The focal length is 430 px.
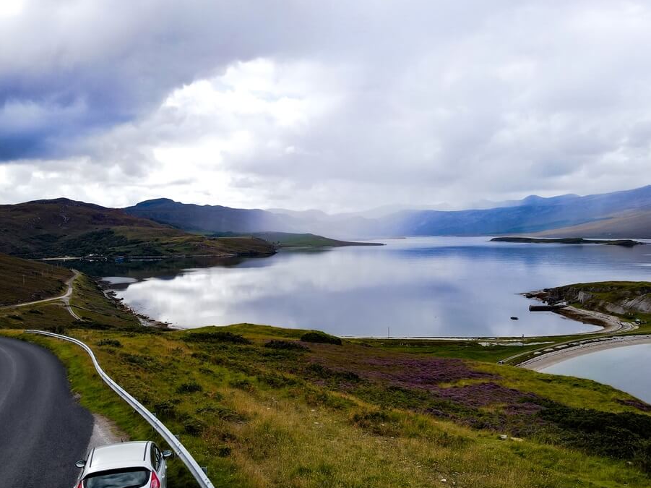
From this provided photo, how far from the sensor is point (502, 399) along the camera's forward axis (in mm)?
40878

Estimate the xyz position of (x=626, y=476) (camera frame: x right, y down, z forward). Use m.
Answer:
(12.81, 10.07, 19.00)

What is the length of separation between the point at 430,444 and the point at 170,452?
13383 mm

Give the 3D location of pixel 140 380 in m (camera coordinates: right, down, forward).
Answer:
(-11.51, 8.55, 25.53)

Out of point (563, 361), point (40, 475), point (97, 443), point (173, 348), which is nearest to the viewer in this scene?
point (40, 475)

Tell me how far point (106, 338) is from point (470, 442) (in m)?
38.5

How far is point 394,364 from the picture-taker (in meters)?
58.2

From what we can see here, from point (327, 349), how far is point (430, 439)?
42441mm

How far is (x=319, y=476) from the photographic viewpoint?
13650mm

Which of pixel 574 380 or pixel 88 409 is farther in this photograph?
pixel 574 380

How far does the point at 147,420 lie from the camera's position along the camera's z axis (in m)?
16.1

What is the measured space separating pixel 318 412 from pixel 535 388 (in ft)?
109

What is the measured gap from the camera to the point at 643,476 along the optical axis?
63.5 feet

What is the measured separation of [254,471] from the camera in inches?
513

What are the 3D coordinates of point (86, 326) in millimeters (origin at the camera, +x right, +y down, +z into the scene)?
(-41439, 14470, 70956)

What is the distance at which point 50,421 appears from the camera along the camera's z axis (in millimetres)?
18277

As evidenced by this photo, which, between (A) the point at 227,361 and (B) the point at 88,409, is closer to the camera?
(B) the point at 88,409

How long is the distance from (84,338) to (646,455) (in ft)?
153

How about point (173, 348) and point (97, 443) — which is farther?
point (173, 348)

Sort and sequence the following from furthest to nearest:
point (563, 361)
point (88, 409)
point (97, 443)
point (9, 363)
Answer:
point (563, 361)
point (9, 363)
point (88, 409)
point (97, 443)

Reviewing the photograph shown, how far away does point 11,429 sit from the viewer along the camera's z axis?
1728cm

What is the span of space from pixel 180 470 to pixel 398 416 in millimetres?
15684

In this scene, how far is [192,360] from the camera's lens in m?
36.4
